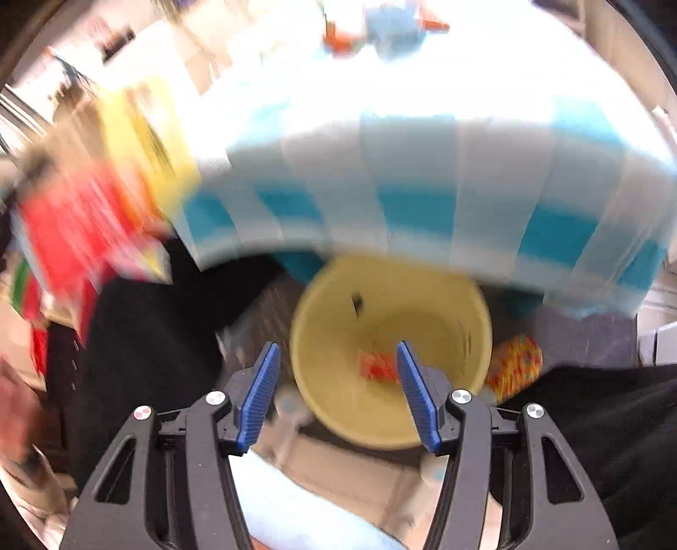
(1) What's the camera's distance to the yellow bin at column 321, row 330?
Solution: 12 inches
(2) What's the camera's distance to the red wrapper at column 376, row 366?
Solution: 16 inches
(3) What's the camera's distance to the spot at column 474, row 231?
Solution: 5 inches
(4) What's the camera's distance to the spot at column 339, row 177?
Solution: 5 inches
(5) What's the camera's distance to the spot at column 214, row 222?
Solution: 8 inches
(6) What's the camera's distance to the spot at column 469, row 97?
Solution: 3 inches
